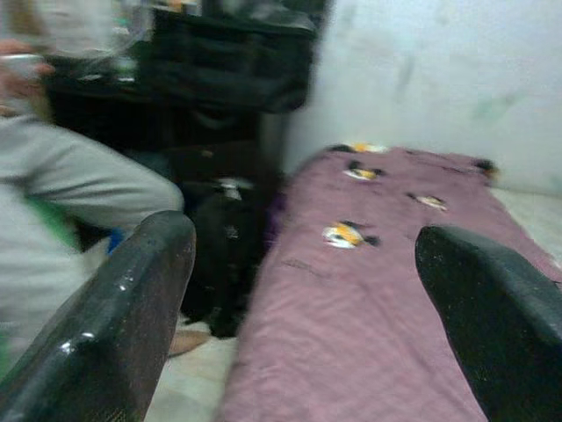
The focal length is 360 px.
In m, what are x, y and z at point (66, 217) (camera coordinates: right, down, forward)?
(-0.500, 0.015, 0.824)

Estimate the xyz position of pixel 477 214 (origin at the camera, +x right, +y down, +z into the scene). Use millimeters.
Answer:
(548, 11, 1009)

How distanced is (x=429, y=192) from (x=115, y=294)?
114.7 centimetres

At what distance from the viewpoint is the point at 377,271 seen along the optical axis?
0.743m

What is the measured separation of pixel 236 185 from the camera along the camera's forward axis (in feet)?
3.644

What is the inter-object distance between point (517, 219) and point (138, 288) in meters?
1.240

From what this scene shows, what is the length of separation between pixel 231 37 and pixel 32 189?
58.1cm

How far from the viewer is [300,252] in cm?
79.7

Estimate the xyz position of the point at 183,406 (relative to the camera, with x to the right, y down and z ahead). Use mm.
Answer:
(-246, 484, 885)

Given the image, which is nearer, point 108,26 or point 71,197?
point 71,197

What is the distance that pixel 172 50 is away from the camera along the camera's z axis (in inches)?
37.54

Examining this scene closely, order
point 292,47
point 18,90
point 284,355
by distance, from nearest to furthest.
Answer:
point 284,355, point 18,90, point 292,47

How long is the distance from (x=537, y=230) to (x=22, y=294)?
3.969ft

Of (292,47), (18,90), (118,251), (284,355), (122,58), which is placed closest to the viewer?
(118,251)

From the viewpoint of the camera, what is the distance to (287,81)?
97.1cm

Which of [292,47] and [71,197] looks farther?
[292,47]

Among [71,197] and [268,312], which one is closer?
[268,312]

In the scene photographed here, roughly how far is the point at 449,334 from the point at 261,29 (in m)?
0.950

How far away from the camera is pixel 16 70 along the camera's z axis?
700 millimetres

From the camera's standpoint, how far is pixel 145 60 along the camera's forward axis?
3.298 ft

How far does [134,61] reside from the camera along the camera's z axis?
108.4 cm

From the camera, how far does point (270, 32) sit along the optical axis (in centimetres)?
90.5

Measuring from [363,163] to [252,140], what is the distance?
0.412 metres
